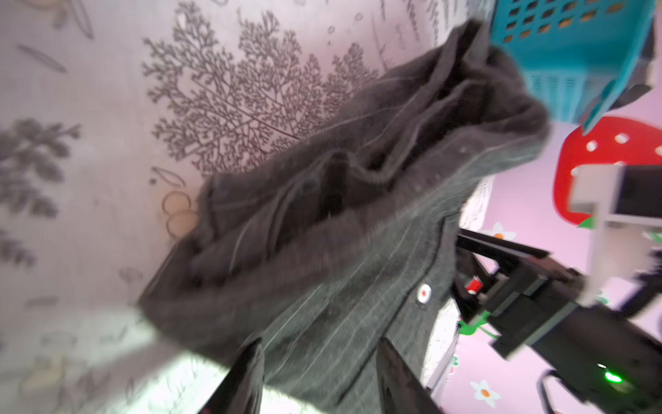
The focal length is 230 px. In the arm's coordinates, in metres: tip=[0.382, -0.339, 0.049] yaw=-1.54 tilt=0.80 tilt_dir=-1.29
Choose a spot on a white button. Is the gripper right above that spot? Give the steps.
White button: pixel (424, 289)
Going straight down, the gripper lands at: (285, 321)
Gap right in the image ≈ 0.126 m
Gap up in the image ≈ -0.032 m (measured parallel to the ground, though from here the point appears above the landing spot)
Image right, in the arm's axes = (cos(yaw), sin(yaw)) = (cos(-1.54), sin(-1.54)) = (0.031, -1.000)
Image up, in the arm's axes = (-sin(yaw), cos(yaw)) = (1.000, 0.031)
Move = gap right × image right + gap up × image up = 0.126 × (0.031, -1.000) + (-0.032) × (1.000, 0.031) = (-0.028, -0.127) m
Target = tip + move = (0.382, -0.339) + (-0.028, -0.127) = (0.354, -0.466) m
Length of the move = √((-0.028)² + (-0.127)²) = 0.130 m
Lined up (within 0.02 m)? 0.130 ≥ 0.02, so no
